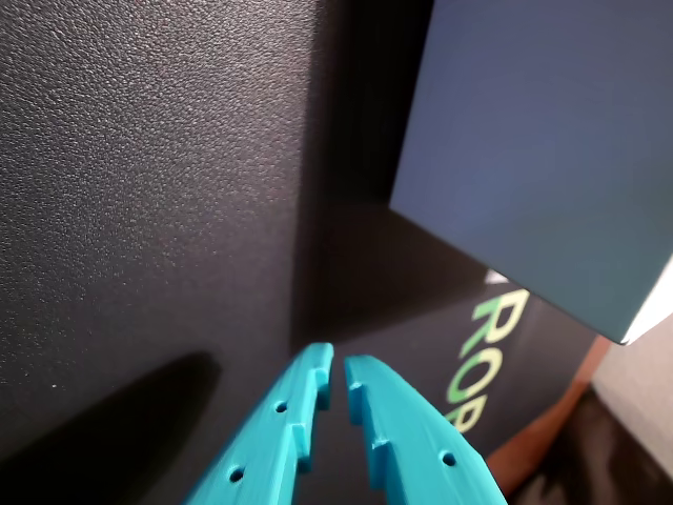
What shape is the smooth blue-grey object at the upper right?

It looks like a rectangular box with flat faces and straight edges.

What's the distance to the box seen at (547, 157) from the camera position? [cm]

About 8.8 centimetres

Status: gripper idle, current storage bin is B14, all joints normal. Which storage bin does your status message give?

The status message gives storage bin B14.

Which would the camera see as farther away: point (244, 319) or point (466, 49)?

Point (244, 319)

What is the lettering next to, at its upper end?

The blue-grey box-like object.

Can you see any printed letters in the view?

Yes, there are some large printed letters in view.

